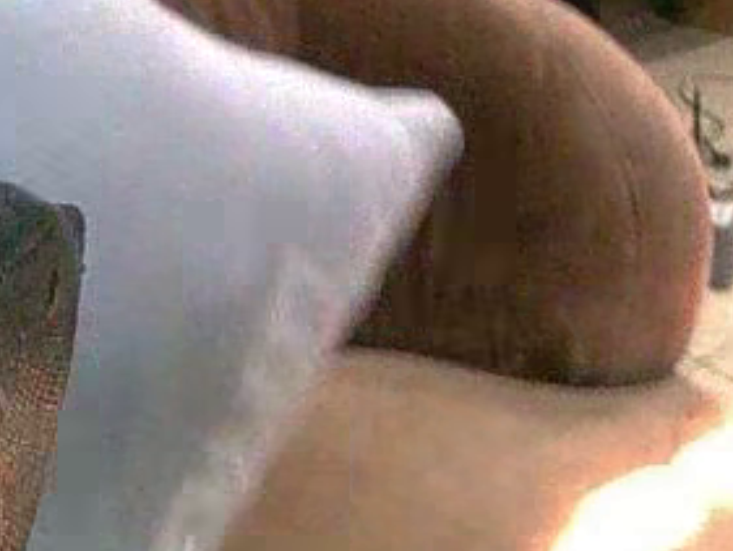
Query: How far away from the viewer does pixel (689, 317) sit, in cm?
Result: 80.7 centimeters
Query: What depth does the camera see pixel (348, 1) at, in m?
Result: 0.816 meters
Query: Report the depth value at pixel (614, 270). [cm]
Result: 76.0 centimeters
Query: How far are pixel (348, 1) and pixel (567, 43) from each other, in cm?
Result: 18.0 centimeters
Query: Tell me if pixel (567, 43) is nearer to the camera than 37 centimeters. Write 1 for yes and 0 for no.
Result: 0
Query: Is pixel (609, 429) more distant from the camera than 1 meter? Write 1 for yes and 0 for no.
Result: 0
